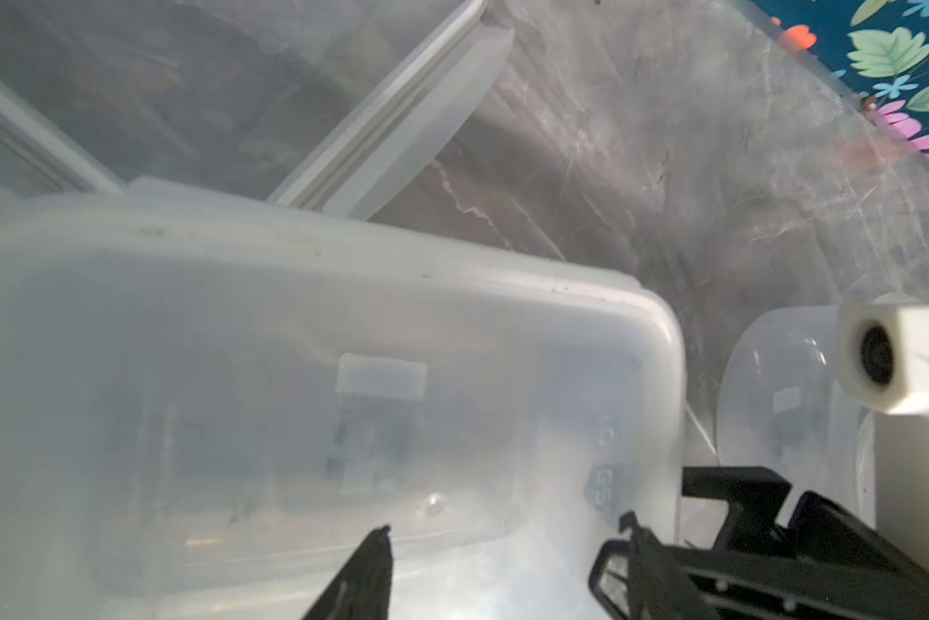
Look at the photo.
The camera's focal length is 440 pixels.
The approach depth from the fingertips to the round lunch box at pixel (767, 383) is about 7.3 inches.
Seen from the wrist camera, the round lunch box at pixel (767, 383) is offset from the fingertips by 6.9 inches to the right.
